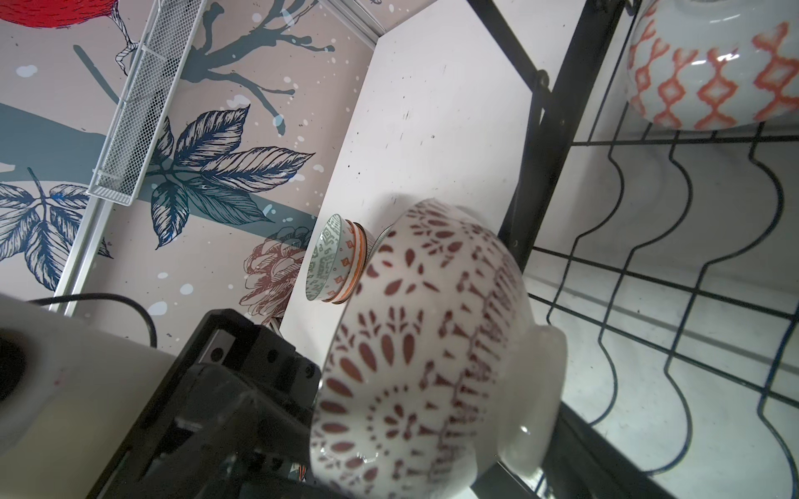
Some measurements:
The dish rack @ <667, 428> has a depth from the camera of 165 mm.
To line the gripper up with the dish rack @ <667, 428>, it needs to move 158 mm to the right.
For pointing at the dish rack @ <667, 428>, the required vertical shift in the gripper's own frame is down.
